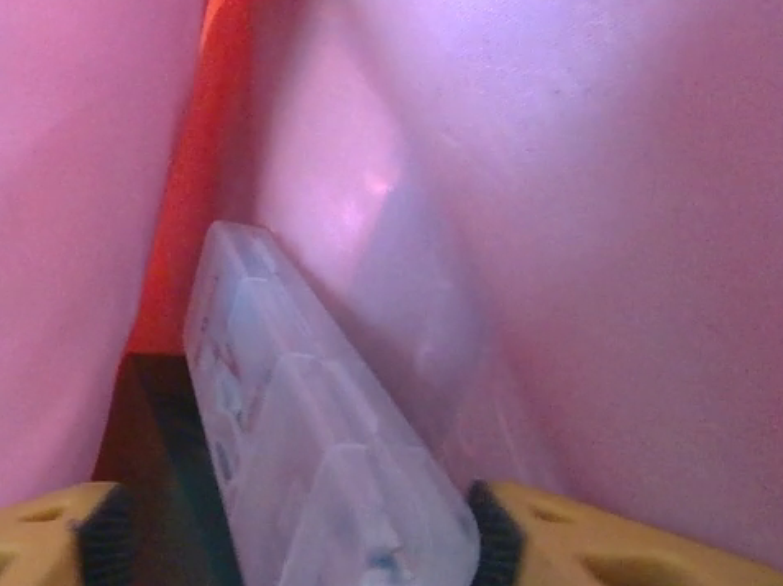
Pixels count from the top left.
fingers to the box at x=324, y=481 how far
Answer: 0.7 centimeters
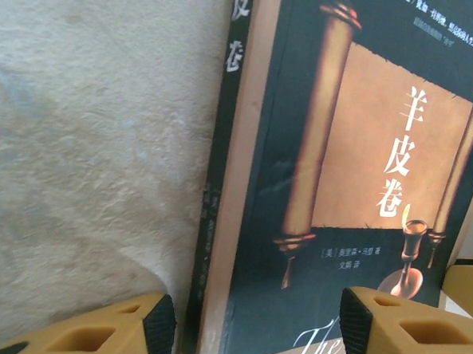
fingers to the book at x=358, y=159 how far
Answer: 5.5 centimeters
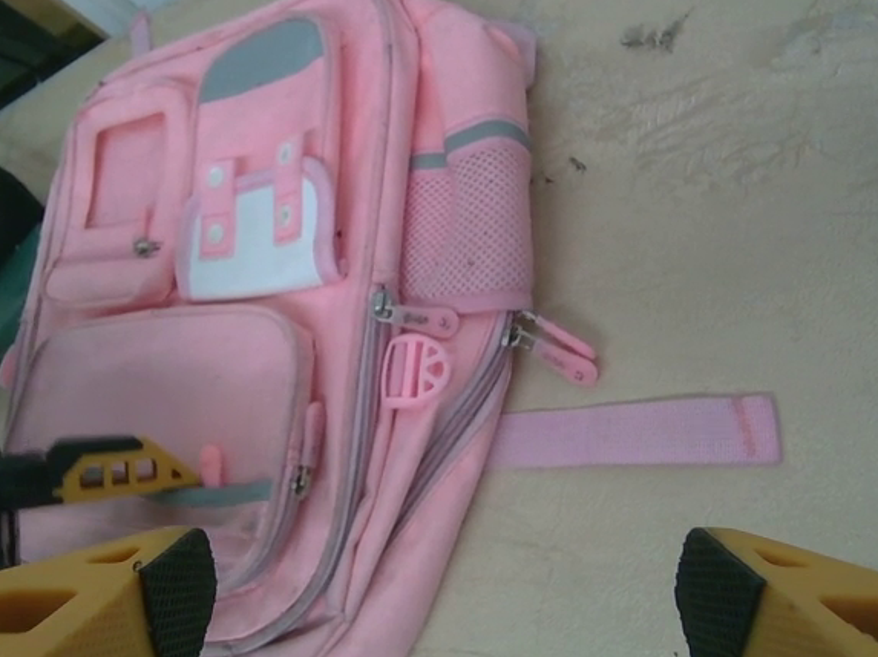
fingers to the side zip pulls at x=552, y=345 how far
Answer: 18.4 centimeters
